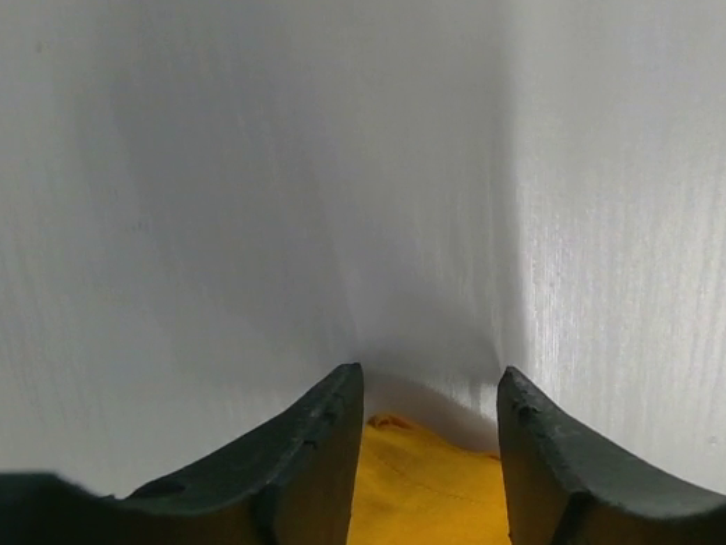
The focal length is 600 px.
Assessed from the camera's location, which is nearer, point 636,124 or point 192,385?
point 636,124

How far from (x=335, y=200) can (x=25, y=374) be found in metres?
0.09

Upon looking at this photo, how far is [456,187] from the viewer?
13.2cm

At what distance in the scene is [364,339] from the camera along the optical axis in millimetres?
145

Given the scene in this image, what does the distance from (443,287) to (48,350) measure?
0.313 feet

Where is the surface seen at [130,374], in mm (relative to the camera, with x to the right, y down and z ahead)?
(-56, 25, 152)

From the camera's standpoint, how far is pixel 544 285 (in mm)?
137

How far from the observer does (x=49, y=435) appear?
15.9cm

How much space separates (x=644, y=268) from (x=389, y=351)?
0.210ft

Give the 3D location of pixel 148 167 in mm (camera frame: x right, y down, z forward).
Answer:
(-45, -22, 136)

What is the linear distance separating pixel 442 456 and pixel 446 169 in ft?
0.24

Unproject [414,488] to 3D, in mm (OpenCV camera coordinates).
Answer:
(14, 56, 153)

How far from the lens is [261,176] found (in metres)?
0.13

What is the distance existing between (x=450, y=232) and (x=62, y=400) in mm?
104

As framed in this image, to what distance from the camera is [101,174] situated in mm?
137

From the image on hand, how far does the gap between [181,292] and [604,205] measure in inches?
3.89

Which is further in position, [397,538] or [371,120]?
[397,538]

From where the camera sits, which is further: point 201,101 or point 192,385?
point 192,385

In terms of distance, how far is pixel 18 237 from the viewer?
143mm

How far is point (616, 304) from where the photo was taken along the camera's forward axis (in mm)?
138

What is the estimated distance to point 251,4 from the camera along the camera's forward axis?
124 millimetres
